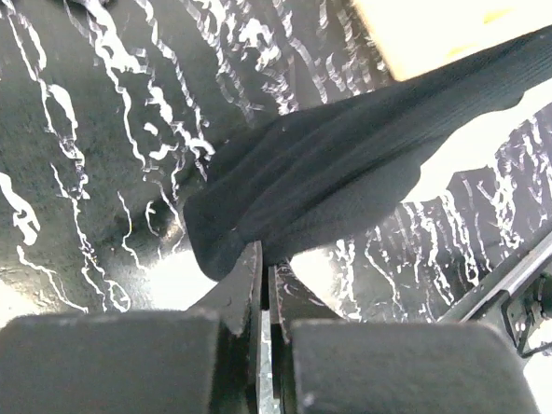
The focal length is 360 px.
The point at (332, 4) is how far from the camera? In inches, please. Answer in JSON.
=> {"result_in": 15.7}
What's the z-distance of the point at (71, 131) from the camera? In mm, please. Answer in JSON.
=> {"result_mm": 268}
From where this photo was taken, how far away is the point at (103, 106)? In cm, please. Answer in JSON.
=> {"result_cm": 27.9}
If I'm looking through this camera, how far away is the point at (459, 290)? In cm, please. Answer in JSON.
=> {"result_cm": 47.6}
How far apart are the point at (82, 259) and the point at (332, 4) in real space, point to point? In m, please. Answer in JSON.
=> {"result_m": 0.360}
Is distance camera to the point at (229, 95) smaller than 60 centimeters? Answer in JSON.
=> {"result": true}
